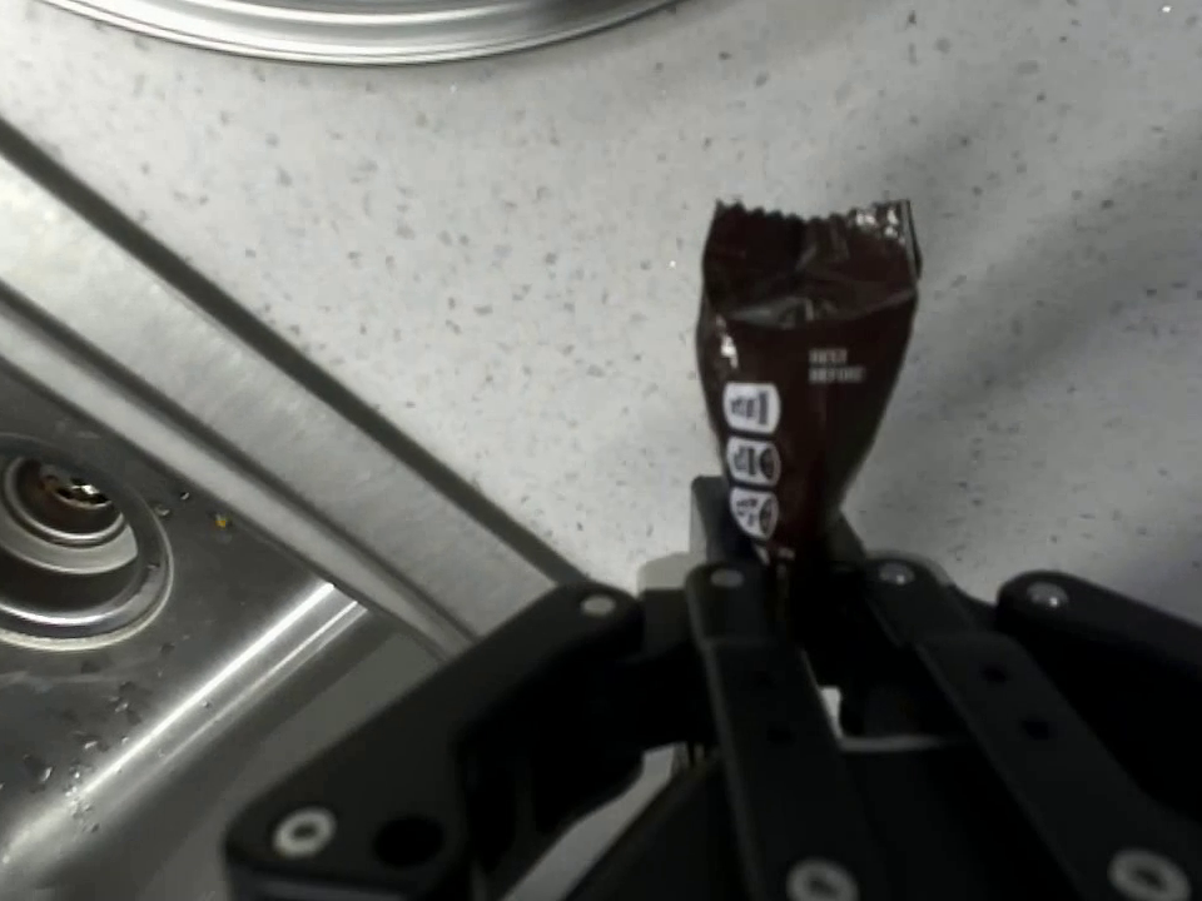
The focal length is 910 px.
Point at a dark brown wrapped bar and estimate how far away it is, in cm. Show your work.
Pixel: (805, 332)
Endpoints: (808, 218), (808, 558)
Apparent span = 558 - 218 = 340 px
Real span ~ 5.0 cm
Distance from the camera = focal length * real span / apparent span = 910 * 5.0 / 340 = 13.4 cm
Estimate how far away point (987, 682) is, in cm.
9.6
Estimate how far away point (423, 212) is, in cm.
18.9
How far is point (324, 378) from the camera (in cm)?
20.8
